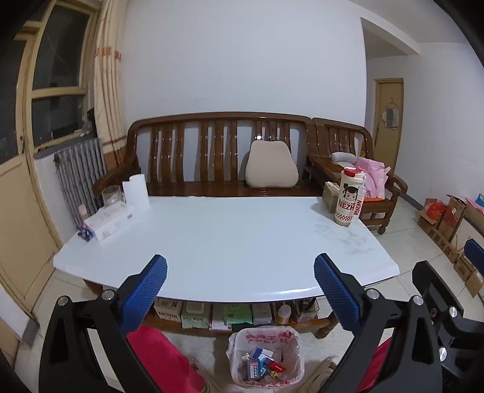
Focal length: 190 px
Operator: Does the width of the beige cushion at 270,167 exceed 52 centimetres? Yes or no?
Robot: no
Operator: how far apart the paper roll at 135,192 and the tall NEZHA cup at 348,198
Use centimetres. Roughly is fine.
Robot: approximately 73 centimetres
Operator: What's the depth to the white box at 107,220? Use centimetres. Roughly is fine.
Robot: approximately 50 centimetres
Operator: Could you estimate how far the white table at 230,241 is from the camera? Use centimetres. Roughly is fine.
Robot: approximately 51 centimetres
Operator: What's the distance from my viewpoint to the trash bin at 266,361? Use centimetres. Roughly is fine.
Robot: approximately 51 centimetres
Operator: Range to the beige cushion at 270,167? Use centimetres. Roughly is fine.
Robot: approximately 139 centimetres
